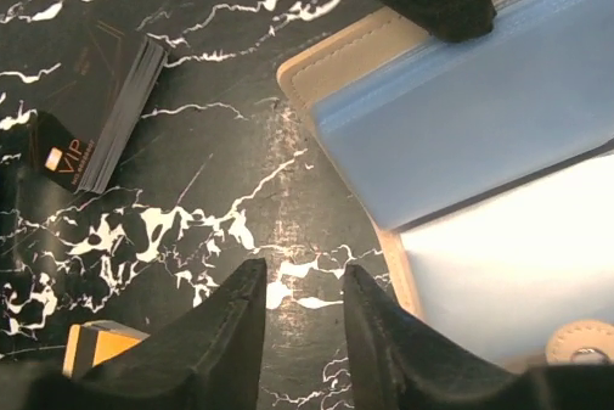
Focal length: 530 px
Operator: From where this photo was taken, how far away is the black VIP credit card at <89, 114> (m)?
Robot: About 0.274 meters
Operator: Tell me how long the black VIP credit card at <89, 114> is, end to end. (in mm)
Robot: About 85 millimeters
